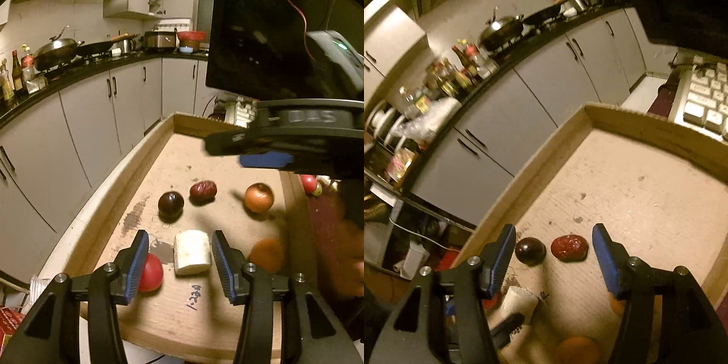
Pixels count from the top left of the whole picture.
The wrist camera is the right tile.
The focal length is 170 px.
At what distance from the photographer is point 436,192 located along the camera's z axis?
715 millimetres

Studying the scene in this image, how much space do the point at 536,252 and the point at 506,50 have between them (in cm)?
113.1

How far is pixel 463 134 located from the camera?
680 millimetres

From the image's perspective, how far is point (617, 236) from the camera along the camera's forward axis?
127mm

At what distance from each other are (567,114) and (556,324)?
0.988m

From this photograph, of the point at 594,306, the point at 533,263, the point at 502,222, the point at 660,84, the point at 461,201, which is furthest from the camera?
the point at 660,84

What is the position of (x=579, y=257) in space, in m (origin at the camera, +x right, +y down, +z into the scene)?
(0.027, 0.061, 0.128)

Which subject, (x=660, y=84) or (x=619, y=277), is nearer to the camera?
(x=619, y=277)

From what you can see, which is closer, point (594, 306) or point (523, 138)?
point (594, 306)

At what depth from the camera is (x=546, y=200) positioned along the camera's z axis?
18.7cm

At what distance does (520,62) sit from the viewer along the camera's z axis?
0.655 m

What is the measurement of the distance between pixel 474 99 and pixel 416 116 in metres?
0.430

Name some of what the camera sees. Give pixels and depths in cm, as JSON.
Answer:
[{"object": "plum", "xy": [530, 251], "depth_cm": 14.1}]

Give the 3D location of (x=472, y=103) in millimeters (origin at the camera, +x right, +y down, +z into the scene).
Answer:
(-318, -337, 640)

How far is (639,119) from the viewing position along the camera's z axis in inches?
5.51

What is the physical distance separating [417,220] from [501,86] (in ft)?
2.855

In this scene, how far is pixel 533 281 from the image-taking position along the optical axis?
0.143 m

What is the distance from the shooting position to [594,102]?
1.011 metres
